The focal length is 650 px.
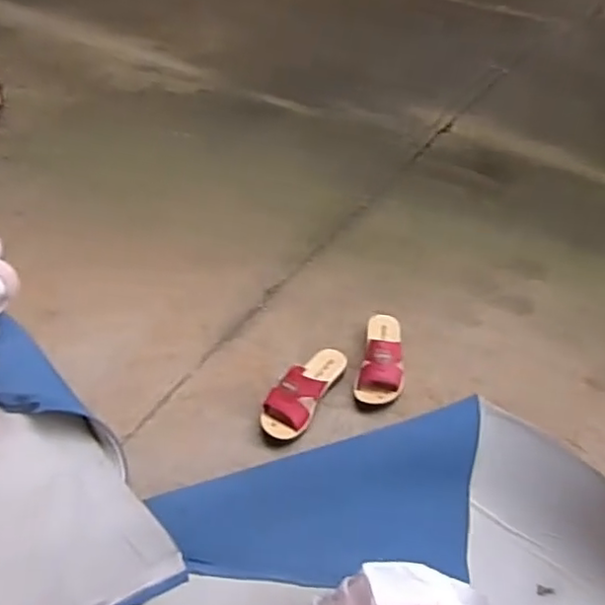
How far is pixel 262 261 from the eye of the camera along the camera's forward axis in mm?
1595

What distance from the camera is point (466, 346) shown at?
1383 millimetres

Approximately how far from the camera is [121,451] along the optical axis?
1086mm

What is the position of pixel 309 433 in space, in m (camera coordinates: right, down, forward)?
(0.012, 0.238, 1.153)

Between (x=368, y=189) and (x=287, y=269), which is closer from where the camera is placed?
(x=287, y=269)

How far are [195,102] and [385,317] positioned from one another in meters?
1.160

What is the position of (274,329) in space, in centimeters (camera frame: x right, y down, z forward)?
(-5.7, 6.0, 136.6)

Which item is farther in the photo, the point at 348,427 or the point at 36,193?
the point at 36,193

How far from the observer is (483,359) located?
1.357 m

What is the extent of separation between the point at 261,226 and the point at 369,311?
1.336 ft

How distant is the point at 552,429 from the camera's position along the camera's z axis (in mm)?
1249

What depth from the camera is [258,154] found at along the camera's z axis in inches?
75.85

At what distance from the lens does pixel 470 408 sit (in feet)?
3.693

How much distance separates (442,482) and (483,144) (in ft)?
4.198

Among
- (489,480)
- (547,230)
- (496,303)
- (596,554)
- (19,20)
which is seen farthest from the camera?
(19,20)

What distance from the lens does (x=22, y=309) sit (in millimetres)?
1328

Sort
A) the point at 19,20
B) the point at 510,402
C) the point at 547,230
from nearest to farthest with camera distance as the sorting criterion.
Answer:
the point at 510,402 → the point at 547,230 → the point at 19,20

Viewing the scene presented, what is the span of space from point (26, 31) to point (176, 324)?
1.576 m

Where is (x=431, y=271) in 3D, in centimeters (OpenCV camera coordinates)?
(30.3, -6.5, 155.6)

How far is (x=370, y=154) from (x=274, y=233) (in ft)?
1.367

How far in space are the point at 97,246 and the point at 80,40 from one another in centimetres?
117.1

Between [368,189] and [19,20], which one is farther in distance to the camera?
[19,20]

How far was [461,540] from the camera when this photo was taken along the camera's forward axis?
39.85 inches
